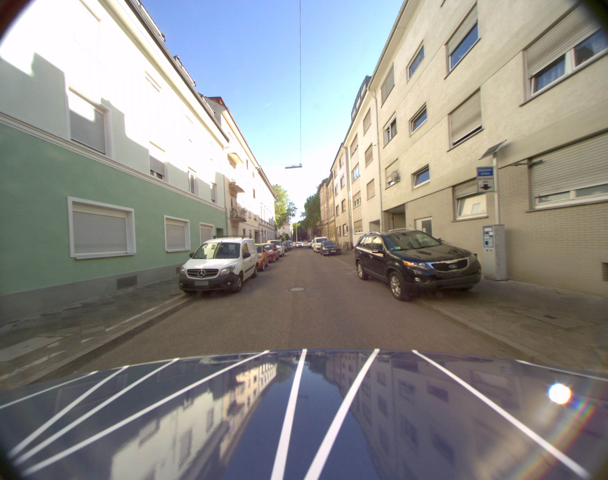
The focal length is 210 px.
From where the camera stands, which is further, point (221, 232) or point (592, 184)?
point (221, 232)

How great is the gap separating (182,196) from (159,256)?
3688 millimetres

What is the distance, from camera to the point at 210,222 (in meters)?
14.4

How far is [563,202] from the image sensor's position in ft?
16.3

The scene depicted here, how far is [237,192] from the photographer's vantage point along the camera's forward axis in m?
20.6

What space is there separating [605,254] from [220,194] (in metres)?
18.0

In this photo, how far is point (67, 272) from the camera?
5555mm

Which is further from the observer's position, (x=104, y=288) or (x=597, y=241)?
(x=104, y=288)

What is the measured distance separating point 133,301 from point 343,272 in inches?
328

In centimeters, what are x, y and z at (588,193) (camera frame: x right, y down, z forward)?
(590, -101, 444)

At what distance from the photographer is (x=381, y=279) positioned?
5.91 meters

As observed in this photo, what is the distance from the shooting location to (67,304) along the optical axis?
5463 millimetres

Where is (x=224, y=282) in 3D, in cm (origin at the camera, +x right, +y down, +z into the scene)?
(-230, 113, 609)

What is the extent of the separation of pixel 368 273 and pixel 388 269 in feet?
5.09

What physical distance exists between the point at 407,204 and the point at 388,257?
7.33 metres

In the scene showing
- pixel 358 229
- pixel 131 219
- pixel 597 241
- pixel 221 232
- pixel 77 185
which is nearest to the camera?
pixel 597 241

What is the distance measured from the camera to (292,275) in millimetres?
9983

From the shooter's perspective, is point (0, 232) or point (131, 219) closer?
point (0, 232)

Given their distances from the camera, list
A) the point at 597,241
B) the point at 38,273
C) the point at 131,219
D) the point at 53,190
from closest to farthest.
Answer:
the point at 597,241 → the point at 38,273 → the point at 53,190 → the point at 131,219

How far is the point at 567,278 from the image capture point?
15.9 feet

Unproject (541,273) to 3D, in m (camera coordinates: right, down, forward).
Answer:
(5.96, 0.78, 5.38)

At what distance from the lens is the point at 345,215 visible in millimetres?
26514

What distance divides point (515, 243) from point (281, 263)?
12599 mm
